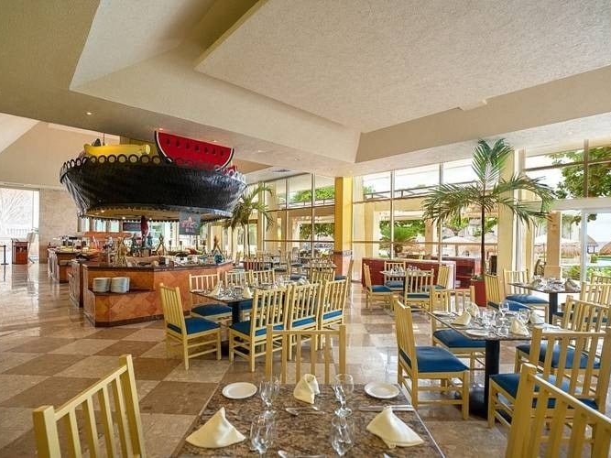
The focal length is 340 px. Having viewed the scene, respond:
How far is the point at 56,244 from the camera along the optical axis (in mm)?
15413

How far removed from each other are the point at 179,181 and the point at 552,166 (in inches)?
307

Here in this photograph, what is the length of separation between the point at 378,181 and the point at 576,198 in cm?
500

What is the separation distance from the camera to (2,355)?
4204 mm

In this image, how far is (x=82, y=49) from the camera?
350 centimetres

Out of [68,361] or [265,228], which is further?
[265,228]

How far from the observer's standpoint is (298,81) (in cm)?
501

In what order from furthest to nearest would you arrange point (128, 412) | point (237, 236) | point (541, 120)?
point (237, 236) → point (541, 120) → point (128, 412)

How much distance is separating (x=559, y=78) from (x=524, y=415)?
5159 mm

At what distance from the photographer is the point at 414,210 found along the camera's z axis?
9.91 meters

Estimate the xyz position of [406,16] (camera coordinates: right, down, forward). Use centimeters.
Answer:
(103, -218, 348)

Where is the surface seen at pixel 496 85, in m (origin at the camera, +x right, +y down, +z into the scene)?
(2.81, -2.11, 5.00)

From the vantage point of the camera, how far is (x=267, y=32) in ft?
12.6

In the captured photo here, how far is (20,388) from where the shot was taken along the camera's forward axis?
332 centimetres

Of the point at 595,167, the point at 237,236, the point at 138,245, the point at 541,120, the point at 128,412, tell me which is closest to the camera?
the point at 128,412

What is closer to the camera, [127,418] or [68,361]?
[127,418]

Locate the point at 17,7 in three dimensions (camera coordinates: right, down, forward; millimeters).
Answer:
(-2373, -1825, 2837)

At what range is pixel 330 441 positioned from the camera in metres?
1.34

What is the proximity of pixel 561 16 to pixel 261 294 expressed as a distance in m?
4.28

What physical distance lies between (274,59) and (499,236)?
615 centimetres

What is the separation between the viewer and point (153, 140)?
6.35 meters

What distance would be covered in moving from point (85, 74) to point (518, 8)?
493 cm

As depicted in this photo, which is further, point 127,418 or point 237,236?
point 237,236
